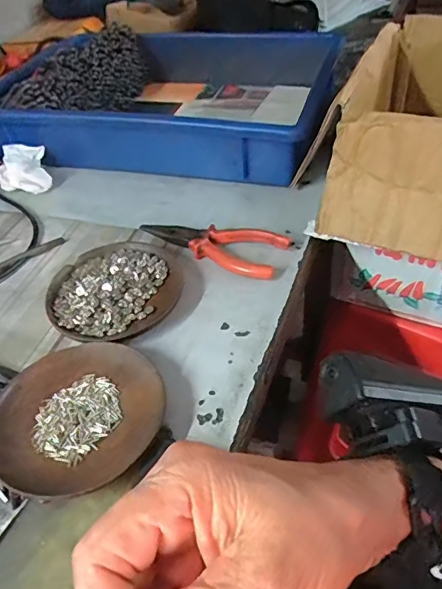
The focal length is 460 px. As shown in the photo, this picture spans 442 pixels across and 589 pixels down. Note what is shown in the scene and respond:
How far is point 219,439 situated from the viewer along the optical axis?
0.987ft

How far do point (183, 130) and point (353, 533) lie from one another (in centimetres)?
42.6

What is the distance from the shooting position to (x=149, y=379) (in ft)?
1.063

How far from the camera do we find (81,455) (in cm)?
29.3

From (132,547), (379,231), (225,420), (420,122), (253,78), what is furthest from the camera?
(253,78)

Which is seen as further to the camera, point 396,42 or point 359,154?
point 396,42

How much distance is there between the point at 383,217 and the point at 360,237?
0.025 metres

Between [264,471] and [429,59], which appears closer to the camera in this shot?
[264,471]

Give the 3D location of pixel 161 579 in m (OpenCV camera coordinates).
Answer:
(-0.022, 0.103, 0.166)

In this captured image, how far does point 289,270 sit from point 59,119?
332 millimetres

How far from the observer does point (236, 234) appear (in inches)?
16.93

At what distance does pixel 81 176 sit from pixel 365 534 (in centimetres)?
50.9

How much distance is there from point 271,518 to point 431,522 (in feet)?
0.278

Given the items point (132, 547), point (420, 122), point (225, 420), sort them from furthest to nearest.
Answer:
point (420, 122) > point (225, 420) > point (132, 547)

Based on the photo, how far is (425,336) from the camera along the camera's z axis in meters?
0.525

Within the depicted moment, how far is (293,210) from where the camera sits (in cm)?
47.3

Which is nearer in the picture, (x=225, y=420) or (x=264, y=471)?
(x=264, y=471)

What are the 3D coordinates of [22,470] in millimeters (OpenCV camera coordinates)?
(-121, 108, 283)

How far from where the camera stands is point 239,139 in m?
0.467

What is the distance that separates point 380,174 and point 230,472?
0.312 meters

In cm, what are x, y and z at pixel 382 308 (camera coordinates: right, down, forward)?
(18.8, 1.6, 54.1)

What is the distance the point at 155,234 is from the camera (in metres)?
0.451

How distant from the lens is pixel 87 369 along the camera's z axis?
341 millimetres
